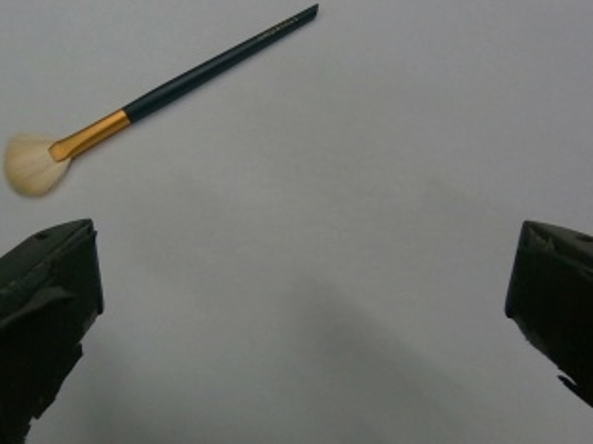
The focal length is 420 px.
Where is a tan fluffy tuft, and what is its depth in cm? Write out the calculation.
Pixel: (35, 172)
Edge pixels: (4, 161), (66, 171)
Apparent size = √((66 - 4)² + (171 - 161)²) = 63 px
Physical size ≈ 2.8 cm
Depth = focal length × physical size / apparent size = 420 × 2.8 / 63 = 18.7 cm
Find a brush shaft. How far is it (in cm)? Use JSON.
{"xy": [163, 96], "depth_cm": 18.7}
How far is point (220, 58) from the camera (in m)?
0.194
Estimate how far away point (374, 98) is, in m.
0.188
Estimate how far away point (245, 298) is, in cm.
15.6
